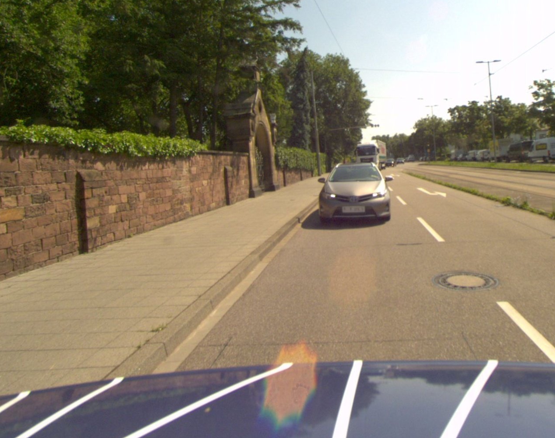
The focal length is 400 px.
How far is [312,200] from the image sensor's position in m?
15.8

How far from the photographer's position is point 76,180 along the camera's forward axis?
773cm

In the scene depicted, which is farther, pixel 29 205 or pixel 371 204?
pixel 371 204

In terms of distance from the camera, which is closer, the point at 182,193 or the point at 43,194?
the point at 43,194

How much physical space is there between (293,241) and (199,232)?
2.62m

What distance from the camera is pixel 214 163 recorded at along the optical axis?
542 inches

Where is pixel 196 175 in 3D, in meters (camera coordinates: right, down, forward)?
(-2.22, -1.34, 12.47)

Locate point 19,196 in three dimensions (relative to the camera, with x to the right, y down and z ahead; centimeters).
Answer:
(-359, -40, 665)

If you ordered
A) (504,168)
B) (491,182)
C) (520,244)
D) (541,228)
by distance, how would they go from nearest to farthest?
(520,244) → (541,228) → (491,182) → (504,168)

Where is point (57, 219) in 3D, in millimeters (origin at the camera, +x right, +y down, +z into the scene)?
(-3351, -54, 7264)

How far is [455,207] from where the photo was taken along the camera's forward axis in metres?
11.9

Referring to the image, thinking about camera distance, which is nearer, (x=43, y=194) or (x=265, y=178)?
(x=43, y=194)

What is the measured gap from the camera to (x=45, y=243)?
7.11 m

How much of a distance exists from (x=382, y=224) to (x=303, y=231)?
196 centimetres

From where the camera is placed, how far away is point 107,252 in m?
8.59

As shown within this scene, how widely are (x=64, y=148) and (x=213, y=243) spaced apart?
3023 mm

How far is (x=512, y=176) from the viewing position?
2206 centimetres

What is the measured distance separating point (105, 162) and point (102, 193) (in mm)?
591

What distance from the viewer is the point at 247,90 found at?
17.9m

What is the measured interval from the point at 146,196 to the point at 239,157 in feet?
22.3

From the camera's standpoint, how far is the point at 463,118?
70795 mm

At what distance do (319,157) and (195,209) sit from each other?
28.0m

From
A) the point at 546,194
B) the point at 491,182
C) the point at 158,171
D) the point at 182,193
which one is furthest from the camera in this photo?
the point at 491,182
